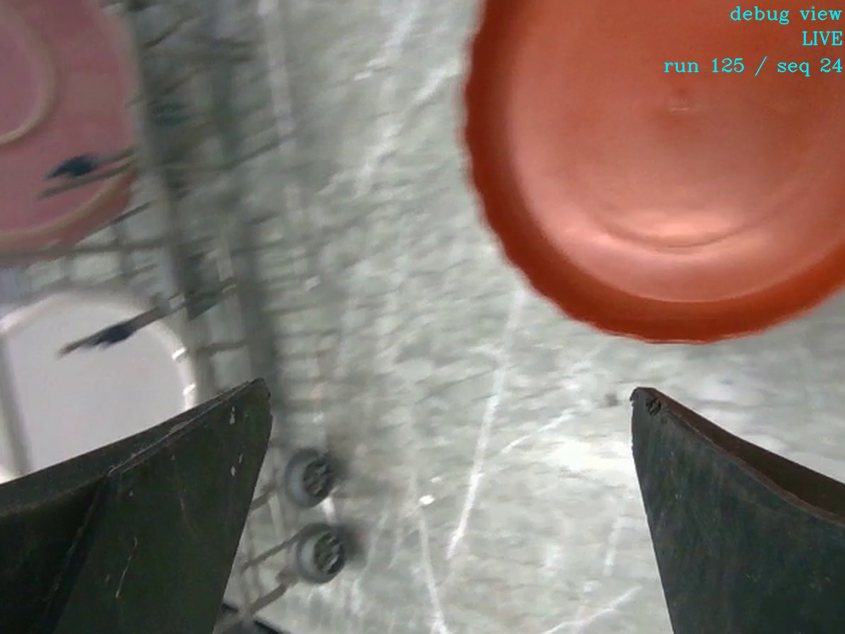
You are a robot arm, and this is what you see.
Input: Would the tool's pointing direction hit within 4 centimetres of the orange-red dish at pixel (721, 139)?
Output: No
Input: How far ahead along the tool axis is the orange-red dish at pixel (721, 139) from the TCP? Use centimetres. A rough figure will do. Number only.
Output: 11
